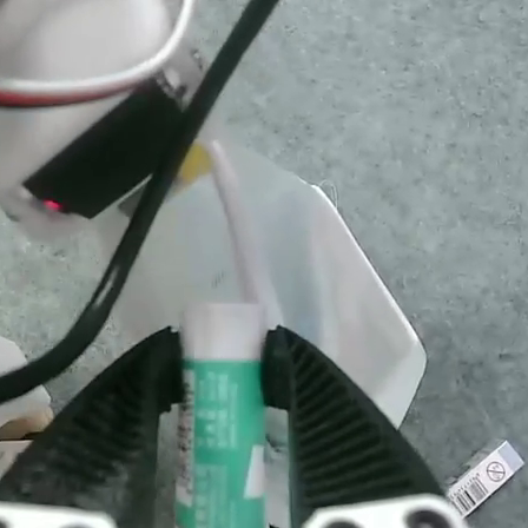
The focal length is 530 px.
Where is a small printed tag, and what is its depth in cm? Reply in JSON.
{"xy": [494, 466], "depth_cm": 27.8}
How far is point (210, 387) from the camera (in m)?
0.12
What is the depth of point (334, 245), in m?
0.32
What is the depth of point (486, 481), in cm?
27.7
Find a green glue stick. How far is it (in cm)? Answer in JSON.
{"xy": [222, 411], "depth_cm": 12.4}
